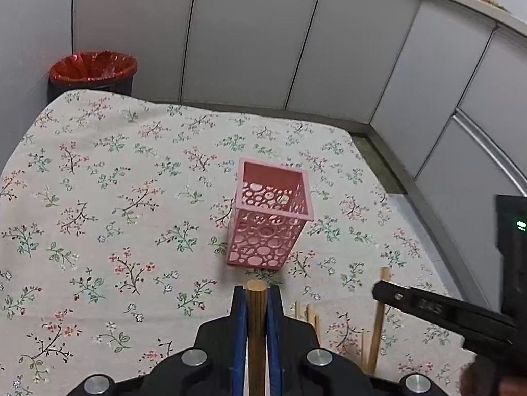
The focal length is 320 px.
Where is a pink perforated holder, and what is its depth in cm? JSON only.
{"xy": [272, 196], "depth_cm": 36.3}
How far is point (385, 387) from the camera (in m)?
0.070
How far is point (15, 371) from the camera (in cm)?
20.8
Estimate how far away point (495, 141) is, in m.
0.666
